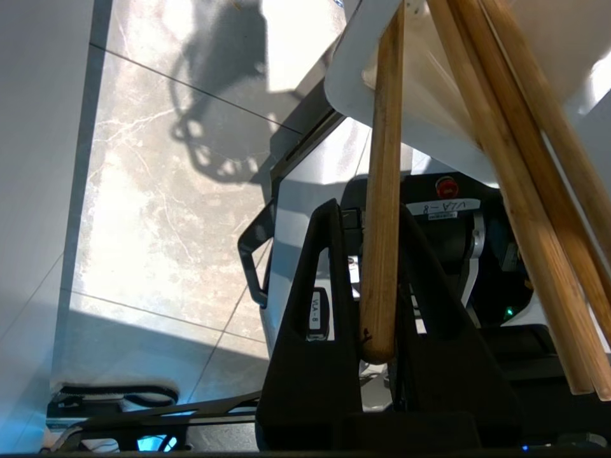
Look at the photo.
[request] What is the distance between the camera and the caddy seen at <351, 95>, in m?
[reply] 0.123 meters
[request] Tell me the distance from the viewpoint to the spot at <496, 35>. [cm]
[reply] 14.1 centimeters
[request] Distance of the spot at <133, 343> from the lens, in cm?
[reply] 110.0 centimeters
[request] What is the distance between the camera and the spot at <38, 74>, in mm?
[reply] 500 millimeters
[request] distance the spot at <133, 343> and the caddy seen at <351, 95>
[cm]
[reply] 113.4 centimeters
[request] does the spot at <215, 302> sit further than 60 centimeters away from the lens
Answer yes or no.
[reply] Yes
